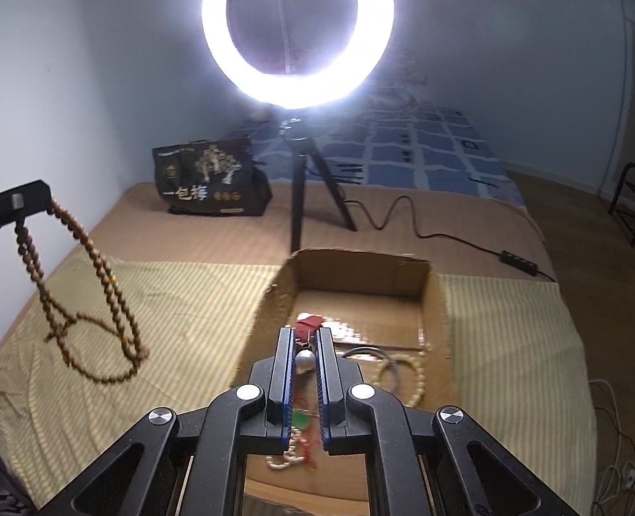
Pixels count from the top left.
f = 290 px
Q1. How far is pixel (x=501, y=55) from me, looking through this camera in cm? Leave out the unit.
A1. 98

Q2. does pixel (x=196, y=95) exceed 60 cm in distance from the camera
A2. Yes

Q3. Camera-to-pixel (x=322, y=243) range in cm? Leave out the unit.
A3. 45

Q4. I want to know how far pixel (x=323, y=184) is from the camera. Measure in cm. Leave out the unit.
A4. 59

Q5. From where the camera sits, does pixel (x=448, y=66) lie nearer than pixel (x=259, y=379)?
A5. No

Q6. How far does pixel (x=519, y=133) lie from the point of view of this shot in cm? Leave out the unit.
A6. 122

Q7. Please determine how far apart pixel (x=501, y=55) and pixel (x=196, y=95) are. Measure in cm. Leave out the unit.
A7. 148

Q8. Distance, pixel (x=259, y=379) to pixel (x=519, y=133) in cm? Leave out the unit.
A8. 179

